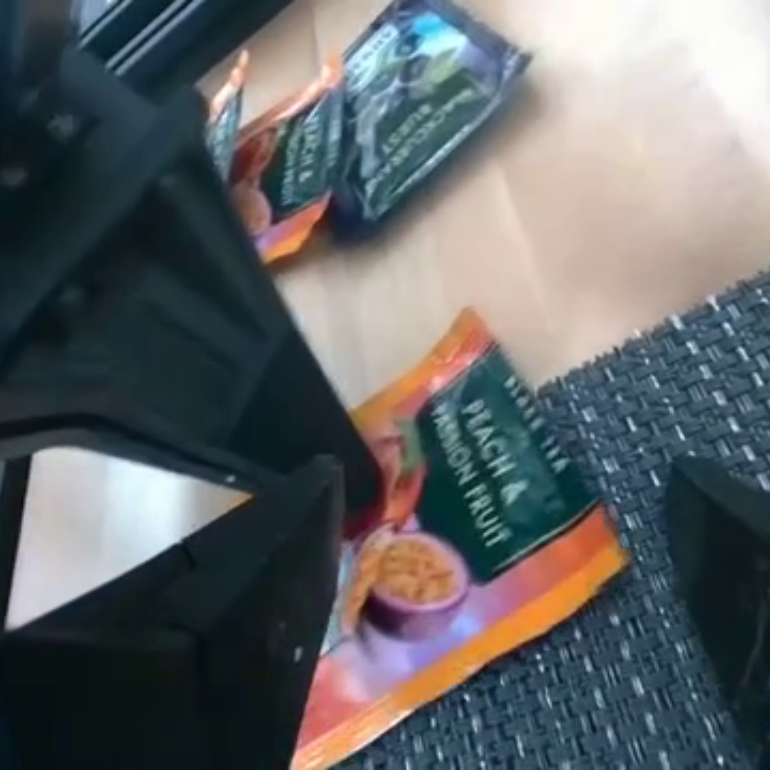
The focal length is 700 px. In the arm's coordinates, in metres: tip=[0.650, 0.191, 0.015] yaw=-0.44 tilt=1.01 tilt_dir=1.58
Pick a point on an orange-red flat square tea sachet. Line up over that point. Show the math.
Orange-red flat square tea sachet: pixel (450, 525)
Going straight down, the gripper lands at: (542, 519)
Gap right in the image ≈ -0.018 m
Gap up in the image ≈ 0.003 m
Image right, in the arm's axes = (cos(yaw), sin(yaw)) = (cos(-0.44), sin(-0.44)) = (0.905, -0.426)
Image up, in the arm's axes = (-sin(yaw), cos(yaw)) = (0.426, 0.905)
Move = gap right × image right + gap up × image up = -0.018 × (0.905, -0.426) + 0.003 × (0.426, 0.905) = (-0.015, 0.010) m
Target = tip + move = (0.650, 0.191) + (-0.015, 0.010) = (0.635, 0.201) m
Length of the move = √((-0.015)² + 0.010²) = 0.018 m
Lined up already (within 0.02 m)? 0.018 < 0.02, so yes
